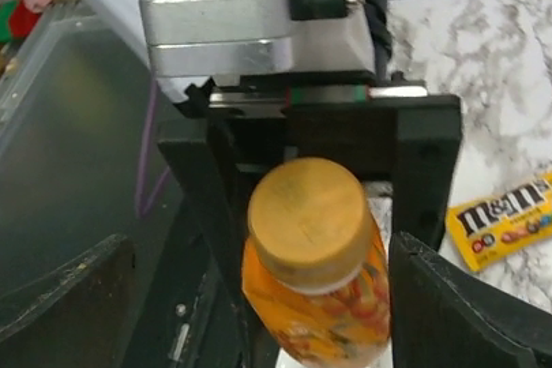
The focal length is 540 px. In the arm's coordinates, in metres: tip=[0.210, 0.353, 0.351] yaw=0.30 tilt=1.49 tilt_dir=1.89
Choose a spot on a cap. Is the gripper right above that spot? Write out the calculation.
Cap: at (308, 206)
Where the gripper would land: (298, 296)
Gap right in the picture ~ 0.011 m
Gap up in the picture ~ 0.020 m
Picture right, in the arm's axes = (cos(yaw), sin(yaw)) = (cos(0.30), sin(0.30)) = (0.955, 0.296)
Picture up, in the arm's axes = (-sin(yaw), cos(yaw)) = (-0.296, 0.955)
Move = gap right * picture right + gap up * picture up = 0.011 * (0.955, 0.296) + 0.020 * (-0.296, 0.955) = (0.005, 0.022) m
Target = tip + move = (0.210, 0.353) + (0.005, 0.022) = (0.215, 0.375) m
Length of the move = sqrt(0.005**2 + 0.022**2) = 0.023 m
Lined up (within 0.02 m)? 0.023 >= 0.02, so no
